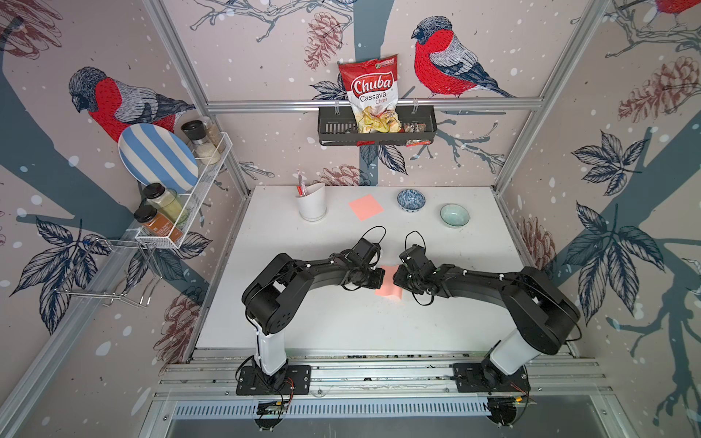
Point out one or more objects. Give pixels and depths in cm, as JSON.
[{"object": "green spice jar", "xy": [166, 202], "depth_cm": 65.6}, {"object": "orange spice jar", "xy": [161, 225], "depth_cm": 63.4}, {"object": "black lid spice jar", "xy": [207, 153], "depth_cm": 84.9}, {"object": "blue striped plate", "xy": [169, 163], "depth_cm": 75.2}, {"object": "white wire shelf rack", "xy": [169, 227], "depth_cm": 64.5}]
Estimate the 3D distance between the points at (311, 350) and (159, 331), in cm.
47.0
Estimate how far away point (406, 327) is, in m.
0.852
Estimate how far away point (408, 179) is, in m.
1.256
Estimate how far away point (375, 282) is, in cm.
83.7
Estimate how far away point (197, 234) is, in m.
0.944
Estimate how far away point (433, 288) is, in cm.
67.3
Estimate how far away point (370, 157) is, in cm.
117.7
